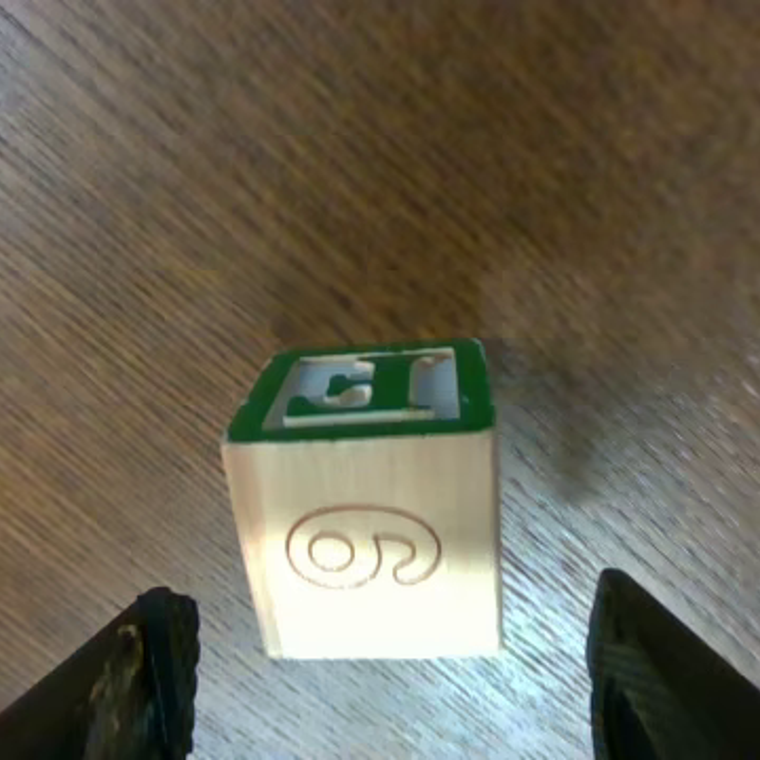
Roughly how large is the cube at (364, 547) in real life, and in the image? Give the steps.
Real span ≈ 4.2 cm
Edge pixels: (354, 346), (371, 658)
Span in the image = √((371 - 354)² + (658 - 346)²) = 312 px
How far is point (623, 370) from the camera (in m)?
0.099
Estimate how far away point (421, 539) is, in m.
0.079
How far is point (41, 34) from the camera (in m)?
0.089
